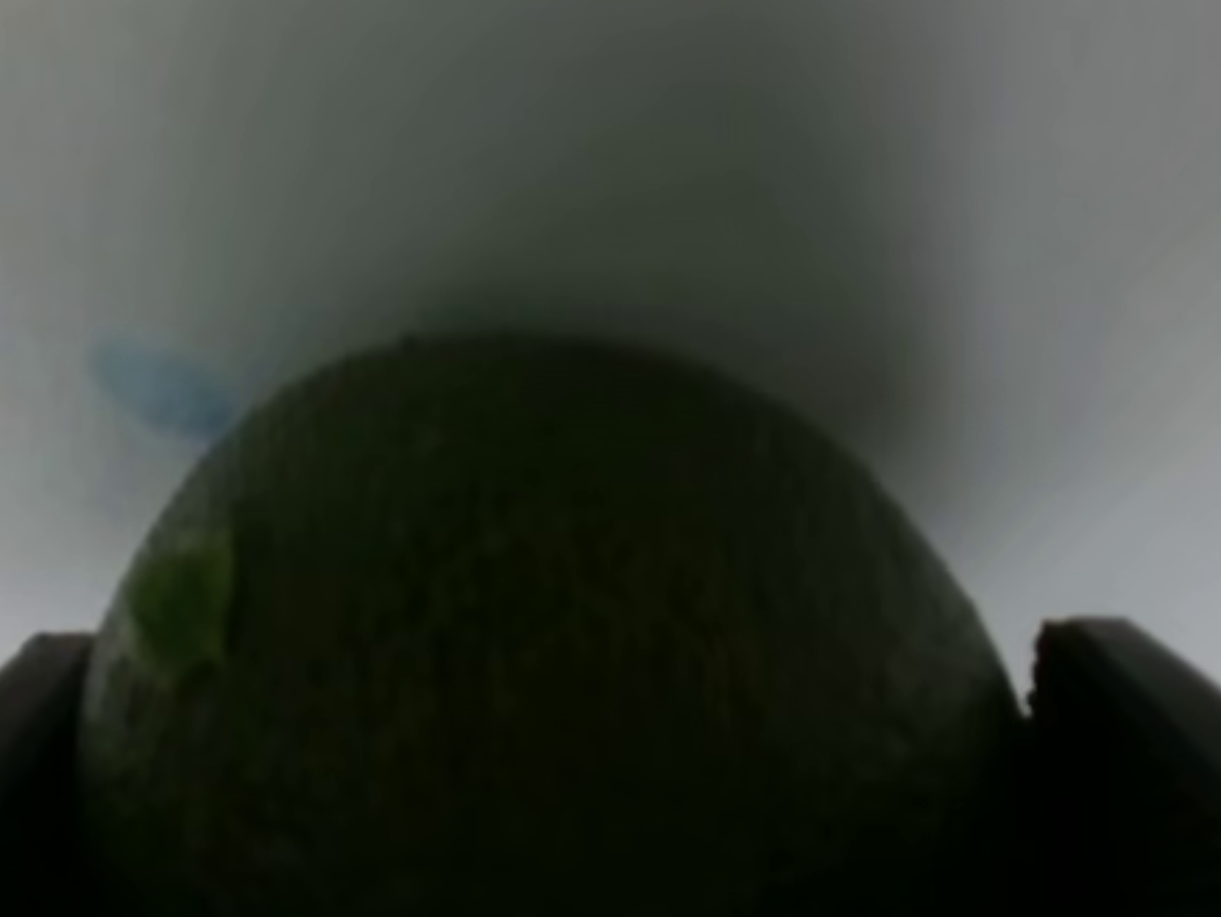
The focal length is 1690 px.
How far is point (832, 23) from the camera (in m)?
0.125
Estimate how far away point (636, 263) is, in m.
0.138
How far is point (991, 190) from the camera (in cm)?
13.6
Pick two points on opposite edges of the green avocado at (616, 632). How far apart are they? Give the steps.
Physical span ~ 5.6 cm
Edges: (101, 632), (985, 632)
Span in pixels = 985 - 101 = 884 px
